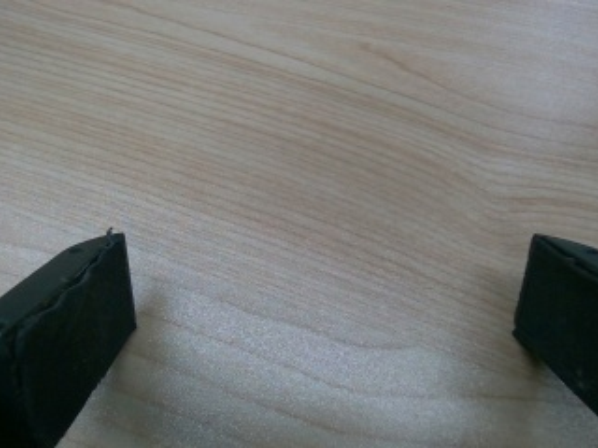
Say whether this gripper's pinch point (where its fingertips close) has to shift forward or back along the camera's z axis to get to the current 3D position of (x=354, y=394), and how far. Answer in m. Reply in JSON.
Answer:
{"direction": "back", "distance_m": 0.022}

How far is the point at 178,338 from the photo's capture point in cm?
9.4

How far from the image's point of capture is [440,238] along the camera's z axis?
0.355 feet

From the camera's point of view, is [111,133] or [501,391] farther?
[111,133]

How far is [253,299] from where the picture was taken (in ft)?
0.325

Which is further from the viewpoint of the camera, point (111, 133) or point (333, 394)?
point (111, 133)

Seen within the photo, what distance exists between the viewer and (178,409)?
88 mm

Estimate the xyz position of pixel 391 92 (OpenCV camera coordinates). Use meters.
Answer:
(0.030, -0.042, 0.131)

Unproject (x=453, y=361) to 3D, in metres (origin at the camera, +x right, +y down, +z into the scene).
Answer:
(0.036, 0.032, 0.094)

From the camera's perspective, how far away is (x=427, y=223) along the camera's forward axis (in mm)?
110

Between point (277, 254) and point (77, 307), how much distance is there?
0.050 metres

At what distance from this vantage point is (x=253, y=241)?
106 mm

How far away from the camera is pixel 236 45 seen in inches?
5.47

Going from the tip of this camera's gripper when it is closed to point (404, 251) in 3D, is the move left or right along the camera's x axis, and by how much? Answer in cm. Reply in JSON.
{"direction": "right", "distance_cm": 2.1}

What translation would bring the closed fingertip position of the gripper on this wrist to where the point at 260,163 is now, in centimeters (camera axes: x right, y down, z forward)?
(-1.7, -2.6, 0.5)

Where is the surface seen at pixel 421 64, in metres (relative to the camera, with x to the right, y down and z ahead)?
(0.041, -0.054, 0.137)

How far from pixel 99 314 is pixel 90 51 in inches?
4.14

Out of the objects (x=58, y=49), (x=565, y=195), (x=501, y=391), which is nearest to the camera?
(x=501, y=391)

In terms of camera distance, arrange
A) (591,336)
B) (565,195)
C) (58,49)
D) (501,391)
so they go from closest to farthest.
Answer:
(591,336), (501,391), (565,195), (58,49)

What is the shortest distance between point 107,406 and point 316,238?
6.2 centimetres

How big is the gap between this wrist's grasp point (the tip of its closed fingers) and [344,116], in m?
0.045

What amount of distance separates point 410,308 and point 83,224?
0.088m

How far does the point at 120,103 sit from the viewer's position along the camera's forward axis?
4.96 inches

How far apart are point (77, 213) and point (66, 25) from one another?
8.0cm

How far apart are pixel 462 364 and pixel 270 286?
48 millimetres

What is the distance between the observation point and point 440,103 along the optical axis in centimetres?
12.9

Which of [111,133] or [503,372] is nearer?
[503,372]
